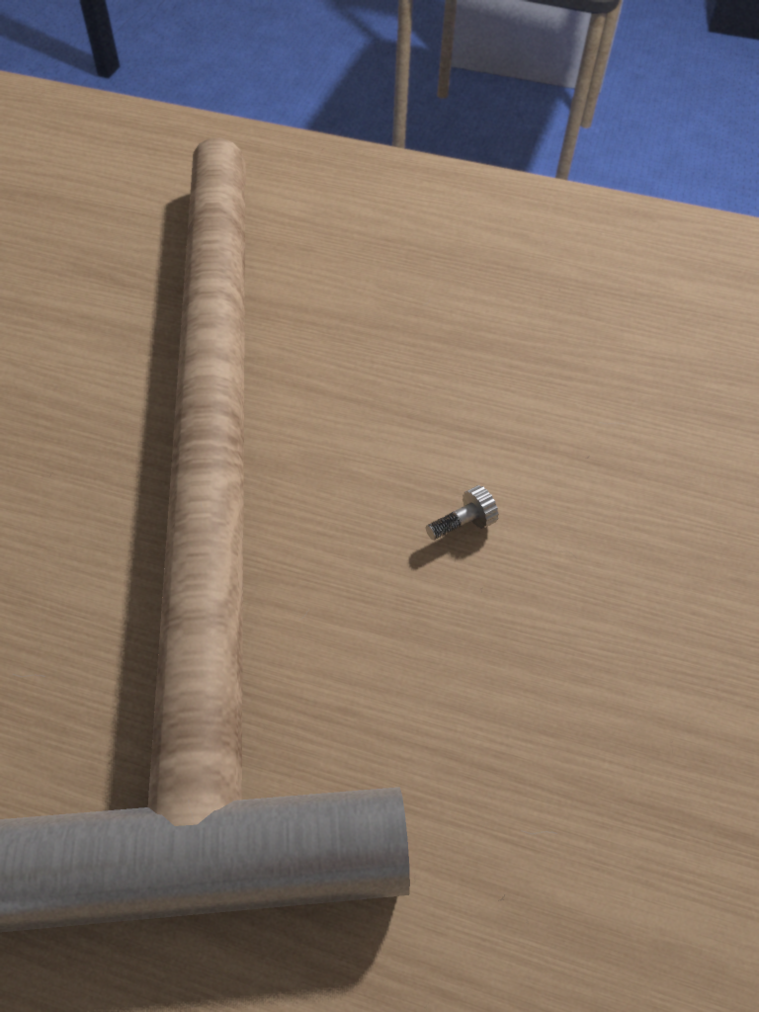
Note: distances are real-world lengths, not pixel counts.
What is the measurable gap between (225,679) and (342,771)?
0.044 meters

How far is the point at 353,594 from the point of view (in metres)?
0.280

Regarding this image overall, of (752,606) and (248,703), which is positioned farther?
(752,606)

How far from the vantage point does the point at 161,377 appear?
0.335m

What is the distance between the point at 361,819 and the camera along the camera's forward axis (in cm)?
21.2

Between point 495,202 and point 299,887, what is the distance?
32.4 centimetres

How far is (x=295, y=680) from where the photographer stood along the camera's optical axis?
0.262 metres

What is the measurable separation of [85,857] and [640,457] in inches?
9.03

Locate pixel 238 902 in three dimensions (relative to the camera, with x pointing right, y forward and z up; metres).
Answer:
(-0.035, 0.208, -0.098)

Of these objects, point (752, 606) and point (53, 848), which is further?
point (752, 606)

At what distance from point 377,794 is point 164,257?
0.262 metres

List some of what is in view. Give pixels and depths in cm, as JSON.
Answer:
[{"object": "hammer", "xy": [201, 676], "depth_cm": 23.4}]

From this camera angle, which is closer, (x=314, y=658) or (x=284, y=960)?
(x=284, y=960)

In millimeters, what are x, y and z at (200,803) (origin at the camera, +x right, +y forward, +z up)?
(-46, 214, -76)

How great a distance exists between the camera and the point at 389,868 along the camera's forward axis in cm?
20.8

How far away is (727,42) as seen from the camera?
241.5 cm

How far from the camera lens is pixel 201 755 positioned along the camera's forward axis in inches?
8.72

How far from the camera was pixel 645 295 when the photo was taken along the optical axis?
1.220 ft
